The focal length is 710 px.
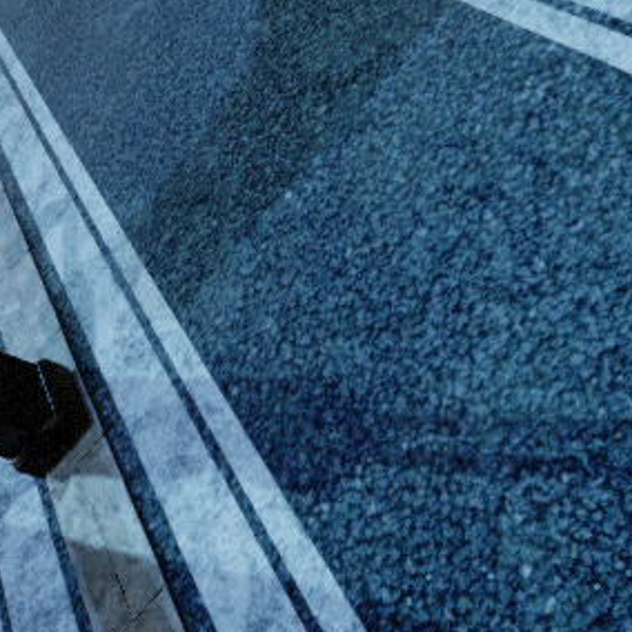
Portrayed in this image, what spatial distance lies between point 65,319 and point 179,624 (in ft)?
9.35

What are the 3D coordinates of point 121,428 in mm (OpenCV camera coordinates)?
(-1250, 733, 4869)

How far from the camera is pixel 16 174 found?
7607 millimetres

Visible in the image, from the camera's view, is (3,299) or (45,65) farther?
(45,65)

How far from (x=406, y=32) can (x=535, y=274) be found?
2221mm

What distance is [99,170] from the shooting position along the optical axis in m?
6.51

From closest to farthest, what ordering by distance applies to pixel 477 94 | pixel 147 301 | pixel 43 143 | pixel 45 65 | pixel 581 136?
pixel 581 136 → pixel 477 94 → pixel 147 301 → pixel 43 143 → pixel 45 65

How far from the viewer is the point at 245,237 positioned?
485cm

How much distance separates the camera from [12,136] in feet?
26.4

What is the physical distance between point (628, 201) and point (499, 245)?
26.0 inches

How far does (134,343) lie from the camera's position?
512cm

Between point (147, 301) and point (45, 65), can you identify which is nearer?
point (147, 301)

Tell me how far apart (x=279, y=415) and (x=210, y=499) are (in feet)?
2.00

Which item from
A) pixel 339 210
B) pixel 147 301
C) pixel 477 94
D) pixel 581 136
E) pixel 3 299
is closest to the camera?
pixel 581 136

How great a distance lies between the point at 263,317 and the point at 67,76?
15.8 ft

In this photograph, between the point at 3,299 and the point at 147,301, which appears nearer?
the point at 147,301

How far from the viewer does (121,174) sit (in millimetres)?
6235

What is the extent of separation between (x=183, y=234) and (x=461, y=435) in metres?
2.85

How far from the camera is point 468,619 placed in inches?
114

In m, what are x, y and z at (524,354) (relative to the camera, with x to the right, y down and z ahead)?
(0.97, 0.18, 3.22)

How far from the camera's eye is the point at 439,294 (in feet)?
12.0

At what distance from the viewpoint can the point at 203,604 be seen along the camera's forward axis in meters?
3.84

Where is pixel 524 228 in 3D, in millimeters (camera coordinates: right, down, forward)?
(1062, -447, 3497)
